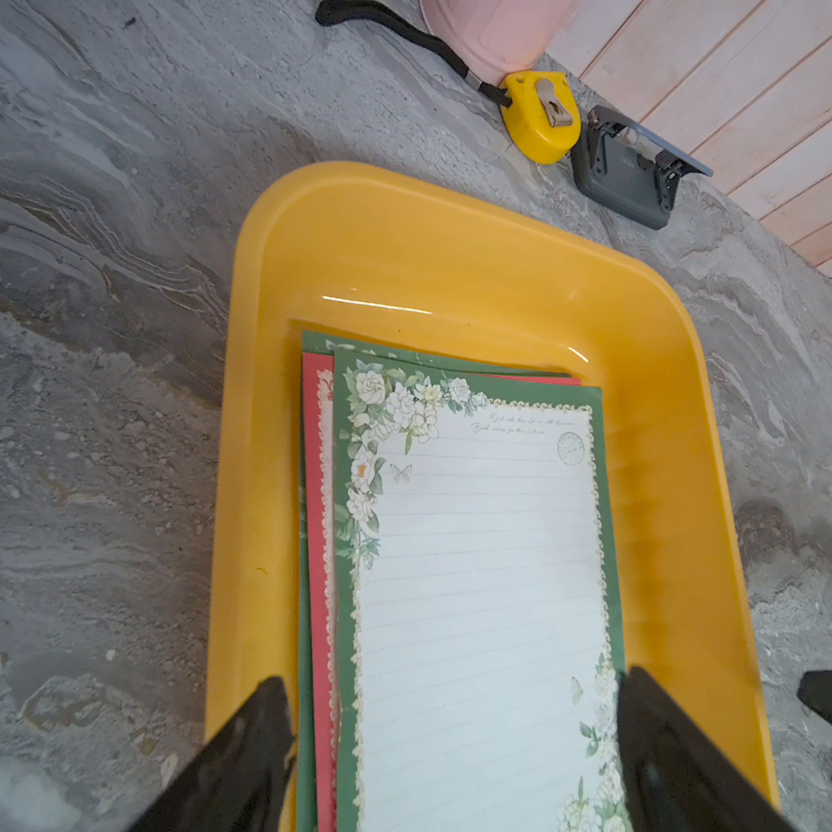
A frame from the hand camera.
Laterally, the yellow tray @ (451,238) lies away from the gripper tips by 0.002 m left.
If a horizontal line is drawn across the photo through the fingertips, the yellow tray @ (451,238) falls above it.
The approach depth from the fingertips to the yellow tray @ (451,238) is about 0.163 m.
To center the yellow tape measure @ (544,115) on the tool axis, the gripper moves 0.060 m right and 0.121 m up.
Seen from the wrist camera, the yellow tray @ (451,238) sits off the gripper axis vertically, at 0.064 m up.
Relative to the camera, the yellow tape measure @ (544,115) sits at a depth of 0.312 m.
